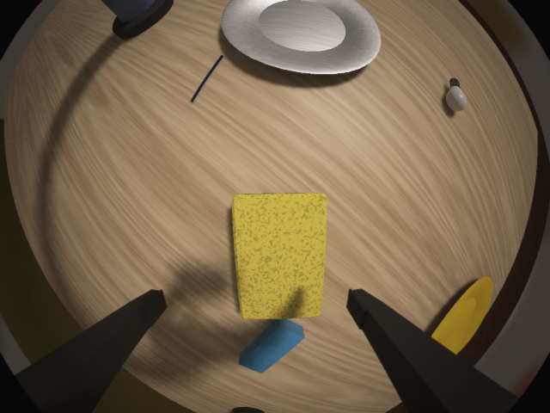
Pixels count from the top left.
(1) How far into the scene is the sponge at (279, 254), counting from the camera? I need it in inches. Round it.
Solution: 5 inches
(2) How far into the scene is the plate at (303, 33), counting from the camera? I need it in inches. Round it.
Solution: 5 inches
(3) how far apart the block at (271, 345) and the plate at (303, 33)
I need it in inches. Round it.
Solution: 12 inches
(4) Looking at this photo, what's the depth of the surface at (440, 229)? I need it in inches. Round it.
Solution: 6 inches
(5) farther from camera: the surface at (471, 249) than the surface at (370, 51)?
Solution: Yes
